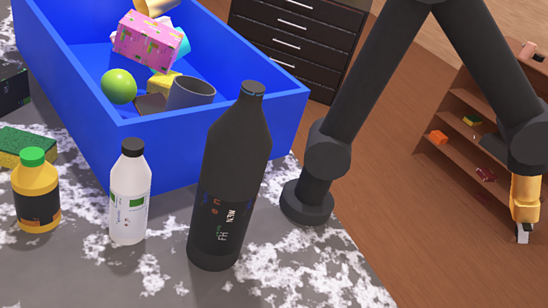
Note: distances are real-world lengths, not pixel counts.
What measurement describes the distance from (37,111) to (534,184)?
36.99 inches

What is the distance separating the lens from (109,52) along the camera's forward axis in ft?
3.655

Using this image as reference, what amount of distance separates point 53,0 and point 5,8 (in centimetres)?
27.9

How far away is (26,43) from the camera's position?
0.934 m

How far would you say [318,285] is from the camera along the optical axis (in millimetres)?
688

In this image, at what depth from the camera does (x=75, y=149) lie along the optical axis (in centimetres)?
79.6

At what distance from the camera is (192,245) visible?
64.2 cm

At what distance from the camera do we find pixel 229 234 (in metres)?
0.608

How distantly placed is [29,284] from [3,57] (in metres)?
0.646

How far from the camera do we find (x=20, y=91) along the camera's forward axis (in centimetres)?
83.5

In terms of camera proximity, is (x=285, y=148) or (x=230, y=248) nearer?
(x=230, y=248)

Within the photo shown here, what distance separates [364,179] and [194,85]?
56.05 inches

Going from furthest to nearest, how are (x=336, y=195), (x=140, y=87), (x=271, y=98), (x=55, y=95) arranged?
1. (x=336, y=195)
2. (x=140, y=87)
3. (x=55, y=95)
4. (x=271, y=98)

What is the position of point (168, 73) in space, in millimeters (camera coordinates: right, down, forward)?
(-259, -197, 1027)

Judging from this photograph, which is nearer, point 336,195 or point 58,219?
point 58,219

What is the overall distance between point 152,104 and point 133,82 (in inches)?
2.40

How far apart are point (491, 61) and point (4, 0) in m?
1.284

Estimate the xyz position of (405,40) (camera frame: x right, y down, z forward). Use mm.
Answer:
(184, -160, 586)

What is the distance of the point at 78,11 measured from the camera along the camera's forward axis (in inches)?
41.52

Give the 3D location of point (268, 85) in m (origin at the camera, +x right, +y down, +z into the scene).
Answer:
(-0.012, -0.153, 0.931)

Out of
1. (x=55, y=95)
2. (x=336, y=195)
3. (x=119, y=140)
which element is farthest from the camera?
(x=336, y=195)

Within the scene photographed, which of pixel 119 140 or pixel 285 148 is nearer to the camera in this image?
pixel 119 140

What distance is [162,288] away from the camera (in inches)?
24.12
